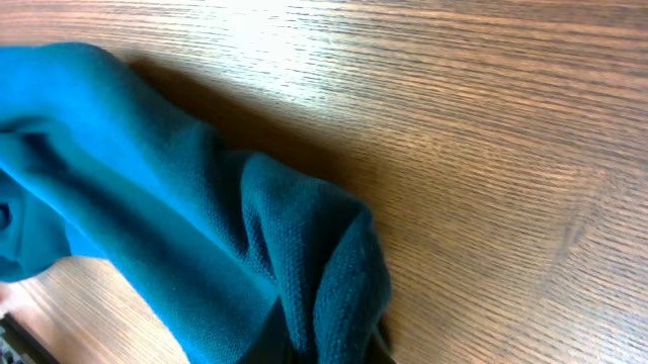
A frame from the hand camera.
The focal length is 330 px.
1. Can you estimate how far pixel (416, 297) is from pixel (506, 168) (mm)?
76 mm
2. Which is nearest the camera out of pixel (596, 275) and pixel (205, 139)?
pixel (596, 275)
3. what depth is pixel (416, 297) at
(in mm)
162 mm
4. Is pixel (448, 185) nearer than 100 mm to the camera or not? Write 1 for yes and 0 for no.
0
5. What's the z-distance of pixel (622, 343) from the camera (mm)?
124 mm
